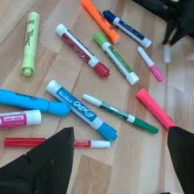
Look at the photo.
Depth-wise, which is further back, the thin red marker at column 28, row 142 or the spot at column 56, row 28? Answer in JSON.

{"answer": "spot at column 56, row 28"}

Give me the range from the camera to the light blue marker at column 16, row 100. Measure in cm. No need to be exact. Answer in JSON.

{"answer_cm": 27}

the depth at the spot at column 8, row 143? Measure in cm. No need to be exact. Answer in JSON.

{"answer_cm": 25}

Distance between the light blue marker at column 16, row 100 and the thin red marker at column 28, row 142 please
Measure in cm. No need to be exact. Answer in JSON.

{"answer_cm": 5}

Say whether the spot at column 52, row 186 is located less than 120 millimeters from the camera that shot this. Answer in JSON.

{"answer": true}

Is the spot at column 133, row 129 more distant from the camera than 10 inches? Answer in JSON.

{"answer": true}

